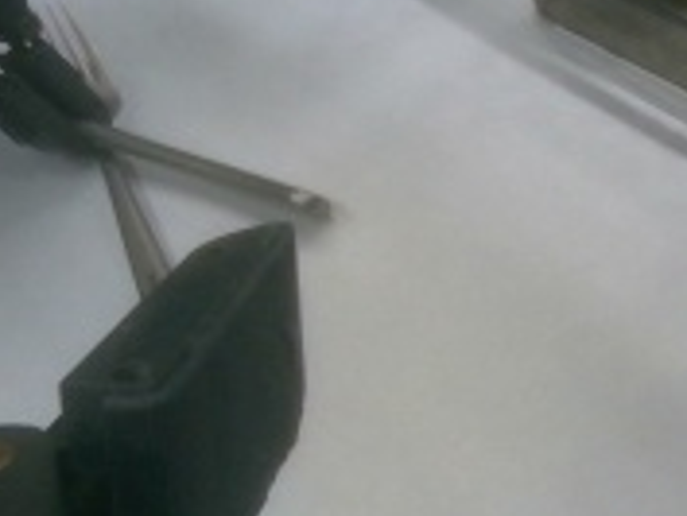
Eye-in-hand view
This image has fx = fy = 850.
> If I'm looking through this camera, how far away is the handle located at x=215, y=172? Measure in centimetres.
About 31.5 cm.
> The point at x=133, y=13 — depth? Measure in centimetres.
About 40.2 cm.
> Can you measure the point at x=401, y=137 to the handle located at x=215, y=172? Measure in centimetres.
About 6.8 cm.
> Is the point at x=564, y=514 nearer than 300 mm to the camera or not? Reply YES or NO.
YES.
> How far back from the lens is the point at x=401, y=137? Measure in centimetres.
About 30.4 cm.
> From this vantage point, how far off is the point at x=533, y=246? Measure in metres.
About 0.257 m.
